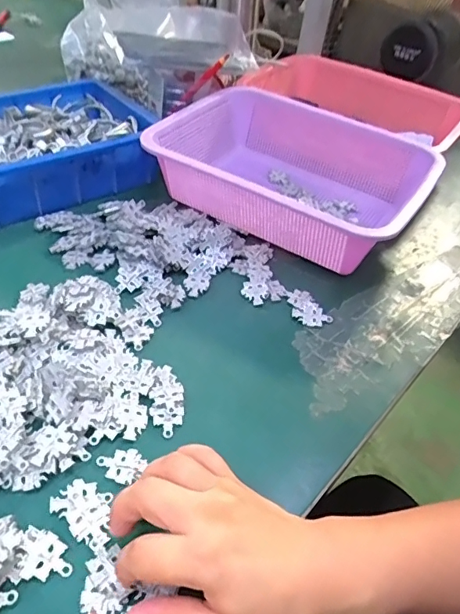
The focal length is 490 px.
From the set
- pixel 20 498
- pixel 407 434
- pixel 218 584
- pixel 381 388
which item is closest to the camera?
pixel 218 584

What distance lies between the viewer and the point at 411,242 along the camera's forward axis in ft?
1.90

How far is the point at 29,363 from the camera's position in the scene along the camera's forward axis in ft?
1.25

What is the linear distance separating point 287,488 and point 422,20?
0.79m

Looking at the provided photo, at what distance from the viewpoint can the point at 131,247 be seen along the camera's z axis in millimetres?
489

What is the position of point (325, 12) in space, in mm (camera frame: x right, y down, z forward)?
(141, -432, 718)

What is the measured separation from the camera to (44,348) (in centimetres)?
39.1

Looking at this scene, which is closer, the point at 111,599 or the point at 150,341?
the point at 111,599

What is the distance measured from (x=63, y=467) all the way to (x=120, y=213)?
0.949ft

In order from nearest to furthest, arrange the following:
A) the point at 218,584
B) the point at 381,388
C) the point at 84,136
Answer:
the point at 218,584
the point at 381,388
the point at 84,136

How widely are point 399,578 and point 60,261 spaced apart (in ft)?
1.30

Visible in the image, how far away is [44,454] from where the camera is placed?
0.33 meters

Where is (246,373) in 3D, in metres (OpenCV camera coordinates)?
(0.014, 0.057, 0.414)

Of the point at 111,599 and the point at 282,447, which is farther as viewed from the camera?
the point at 282,447

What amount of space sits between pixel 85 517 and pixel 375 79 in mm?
718

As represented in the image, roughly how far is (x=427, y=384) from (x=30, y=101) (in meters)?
1.12

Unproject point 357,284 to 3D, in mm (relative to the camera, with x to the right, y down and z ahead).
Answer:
(134, -23, 513)

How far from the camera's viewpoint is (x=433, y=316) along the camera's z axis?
1.596 feet

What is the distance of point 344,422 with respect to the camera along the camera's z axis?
388 mm

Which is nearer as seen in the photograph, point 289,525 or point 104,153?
point 289,525

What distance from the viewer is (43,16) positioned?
102.2cm

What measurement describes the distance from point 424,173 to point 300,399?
0.34 meters

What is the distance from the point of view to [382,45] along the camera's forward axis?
832 millimetres
